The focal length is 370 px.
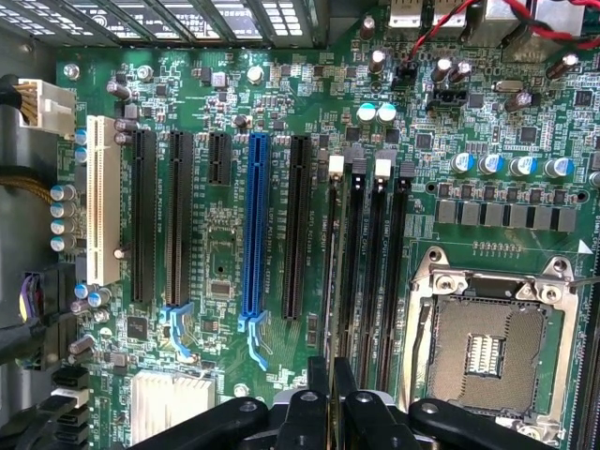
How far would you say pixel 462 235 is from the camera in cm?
17.7

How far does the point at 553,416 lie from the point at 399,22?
199 millimetres

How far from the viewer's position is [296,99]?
0.182m

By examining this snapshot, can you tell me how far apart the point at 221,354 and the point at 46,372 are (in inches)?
4.12

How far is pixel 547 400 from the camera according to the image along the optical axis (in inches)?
7.02

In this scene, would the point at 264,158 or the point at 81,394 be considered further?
the point at 81,394

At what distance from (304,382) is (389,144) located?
13.0cm

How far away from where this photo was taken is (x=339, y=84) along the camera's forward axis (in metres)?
0.178

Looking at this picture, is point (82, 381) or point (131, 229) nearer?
point (131, 229)

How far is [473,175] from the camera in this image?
0.174m

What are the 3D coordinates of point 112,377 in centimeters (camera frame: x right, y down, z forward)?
(-10.8, 8.6, 21.2)

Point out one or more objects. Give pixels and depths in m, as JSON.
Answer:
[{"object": "motherboard", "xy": [215, 238], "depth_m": 0.195}, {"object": "processor socket", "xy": [487, 352], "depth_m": 0.180}]

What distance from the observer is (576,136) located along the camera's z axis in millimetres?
166

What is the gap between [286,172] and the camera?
18.6 cm

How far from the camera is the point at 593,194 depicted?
0.548 feet

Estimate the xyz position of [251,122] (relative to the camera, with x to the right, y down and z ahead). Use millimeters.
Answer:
(-24, -54, 186)

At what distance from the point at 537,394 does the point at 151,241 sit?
0.690ft

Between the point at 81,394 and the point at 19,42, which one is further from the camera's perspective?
the point at 81,394
